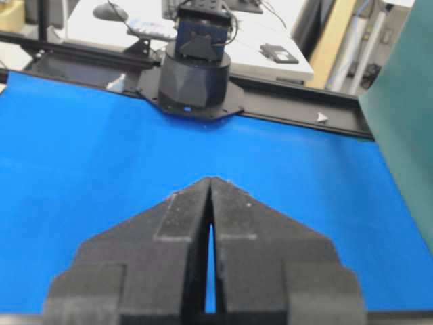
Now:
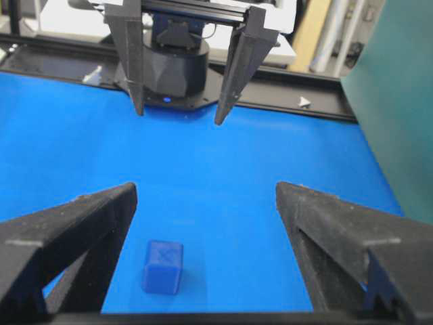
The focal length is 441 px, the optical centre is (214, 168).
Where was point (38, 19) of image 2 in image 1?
[65, 27]
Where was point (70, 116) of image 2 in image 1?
[93, 121]
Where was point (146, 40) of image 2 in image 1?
[169, 51]
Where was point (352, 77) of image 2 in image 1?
[370, 95]
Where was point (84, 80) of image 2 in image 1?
[108, 87]
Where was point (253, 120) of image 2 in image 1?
[270, 133]
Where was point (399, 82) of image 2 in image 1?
[417, 102]
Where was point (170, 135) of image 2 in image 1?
[189, 144]
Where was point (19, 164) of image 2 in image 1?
[43, 163]
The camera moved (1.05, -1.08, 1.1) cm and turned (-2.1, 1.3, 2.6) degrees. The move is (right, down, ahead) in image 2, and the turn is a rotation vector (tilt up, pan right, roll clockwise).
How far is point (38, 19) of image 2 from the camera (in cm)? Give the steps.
In image 1: (65, 27)
Lens distortion: small
With the camera's turn undone = (65, 27) rotated by (2.1, -1.3, -2.6) degrees = (45, 15)
Disparity in x = 45 - 38 = 7 px, too small to triangulate
Estimated depth ~ 89.2 cm
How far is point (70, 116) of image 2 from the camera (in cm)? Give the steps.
In image 1: (93, 121)
Lens distortion: small
With the camera's turn undone = (93, 121) rotated by (2.1, -1.3, -2.6) degrees = (79, 110)
Disparity in x = 79 - 70 = 9 px, too small to triangulate
Estimated depth ~ 67.0 cm
